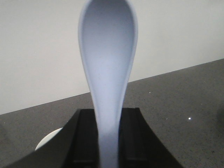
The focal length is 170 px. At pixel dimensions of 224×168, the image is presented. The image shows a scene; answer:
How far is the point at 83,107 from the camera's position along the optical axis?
629 millimetres

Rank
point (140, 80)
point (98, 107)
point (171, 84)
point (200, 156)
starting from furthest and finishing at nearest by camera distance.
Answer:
point (140, 80) > point (171, 84) > point (200, 156) > point (98, 107)

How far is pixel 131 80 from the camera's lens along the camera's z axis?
74.7cm

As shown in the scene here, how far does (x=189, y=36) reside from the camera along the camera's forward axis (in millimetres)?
724

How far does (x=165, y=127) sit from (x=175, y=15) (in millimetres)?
444

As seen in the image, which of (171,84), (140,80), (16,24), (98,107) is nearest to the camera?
(98,107)

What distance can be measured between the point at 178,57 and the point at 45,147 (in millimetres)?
761

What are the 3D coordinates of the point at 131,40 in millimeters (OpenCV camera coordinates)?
(14, -22, 106)

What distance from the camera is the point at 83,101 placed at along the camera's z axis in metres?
0.666

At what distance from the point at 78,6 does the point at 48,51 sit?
0.624 ft

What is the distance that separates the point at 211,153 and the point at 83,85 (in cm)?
48.3

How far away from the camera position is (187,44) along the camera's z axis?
73.5 centimetres

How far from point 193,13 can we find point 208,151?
532 millimetres

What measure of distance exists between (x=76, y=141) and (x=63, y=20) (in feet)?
1.942

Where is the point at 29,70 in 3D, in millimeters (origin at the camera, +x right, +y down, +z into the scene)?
(-291, -22, 644)

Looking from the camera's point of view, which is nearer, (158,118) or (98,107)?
(98,107)

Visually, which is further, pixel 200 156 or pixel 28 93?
pixel 28 93

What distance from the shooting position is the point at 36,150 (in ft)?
0.227

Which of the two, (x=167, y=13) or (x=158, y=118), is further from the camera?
(x=167, y=13)

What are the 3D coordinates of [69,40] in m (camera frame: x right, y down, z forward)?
(-0.140, -0.134, 0.635)

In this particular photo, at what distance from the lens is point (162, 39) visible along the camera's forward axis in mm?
704

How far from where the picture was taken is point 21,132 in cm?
55.6

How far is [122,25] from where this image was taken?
0.107m
